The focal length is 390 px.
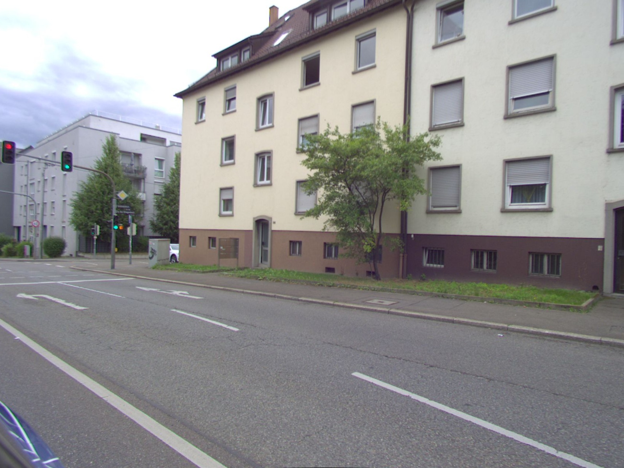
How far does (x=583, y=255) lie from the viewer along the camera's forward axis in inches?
418

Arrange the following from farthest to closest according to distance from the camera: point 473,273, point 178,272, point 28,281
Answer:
1. point 178,272
2. point 28,281
3. point 473,273

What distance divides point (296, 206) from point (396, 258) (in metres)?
5.92

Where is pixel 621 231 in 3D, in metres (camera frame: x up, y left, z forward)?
(0.06, -8.37, 10.22)

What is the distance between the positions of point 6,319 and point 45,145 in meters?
59.5

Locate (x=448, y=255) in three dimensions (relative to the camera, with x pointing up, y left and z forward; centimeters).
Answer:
(-72, -475, 1336)

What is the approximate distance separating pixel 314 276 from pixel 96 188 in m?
29.7

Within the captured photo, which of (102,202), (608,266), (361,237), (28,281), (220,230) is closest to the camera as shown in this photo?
(608,266)

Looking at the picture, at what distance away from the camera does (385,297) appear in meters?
10.7

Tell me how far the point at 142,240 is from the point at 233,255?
2501cm

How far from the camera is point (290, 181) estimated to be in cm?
1900

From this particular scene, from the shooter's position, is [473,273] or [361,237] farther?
[361,237]

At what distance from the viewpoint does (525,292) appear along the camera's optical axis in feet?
33.5

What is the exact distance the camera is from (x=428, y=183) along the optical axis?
13939 mm

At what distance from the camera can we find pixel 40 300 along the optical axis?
1078cm

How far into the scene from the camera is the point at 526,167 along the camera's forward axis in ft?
38.5

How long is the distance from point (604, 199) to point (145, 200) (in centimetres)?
4445

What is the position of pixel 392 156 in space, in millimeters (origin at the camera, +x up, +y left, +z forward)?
(2405, -2566, 12247)

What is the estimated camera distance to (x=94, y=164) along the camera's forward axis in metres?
40.7

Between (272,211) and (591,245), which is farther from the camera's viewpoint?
(272,211)

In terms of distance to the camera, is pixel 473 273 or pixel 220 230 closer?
pixel 473 273

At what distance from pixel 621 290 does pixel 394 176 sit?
6.87 metres

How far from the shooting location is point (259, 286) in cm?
1396
